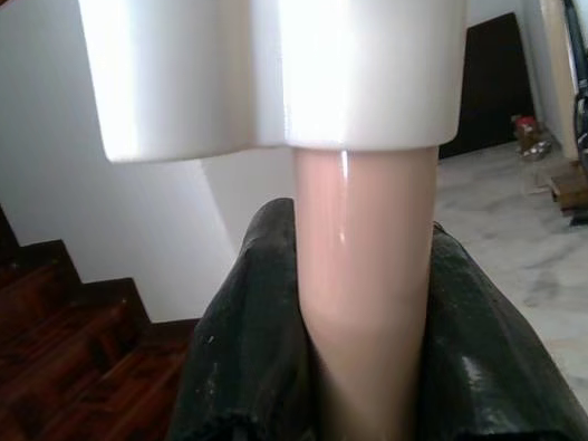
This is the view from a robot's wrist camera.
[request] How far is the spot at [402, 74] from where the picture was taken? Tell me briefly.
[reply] Somewhere near 0.056 m.
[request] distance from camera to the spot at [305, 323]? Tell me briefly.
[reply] 0.061 m.
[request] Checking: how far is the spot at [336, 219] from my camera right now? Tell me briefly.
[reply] Roughly 0.055 m from the viewpoint.
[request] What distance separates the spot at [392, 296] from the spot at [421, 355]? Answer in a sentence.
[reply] It's about 0.011 m.
